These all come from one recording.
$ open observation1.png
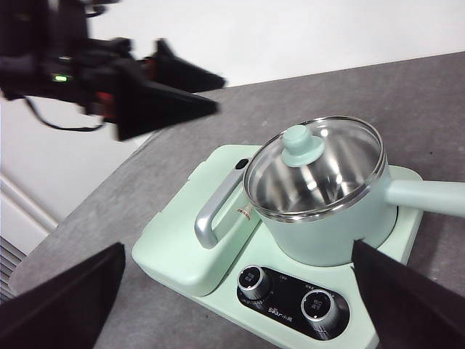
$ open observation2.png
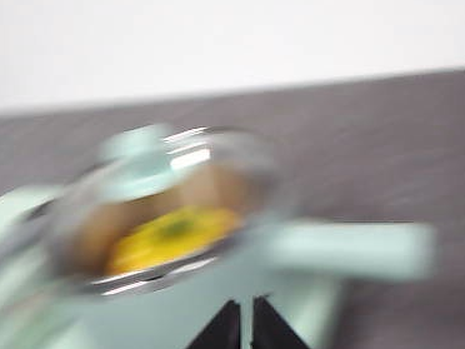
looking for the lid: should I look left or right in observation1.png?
right
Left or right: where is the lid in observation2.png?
left
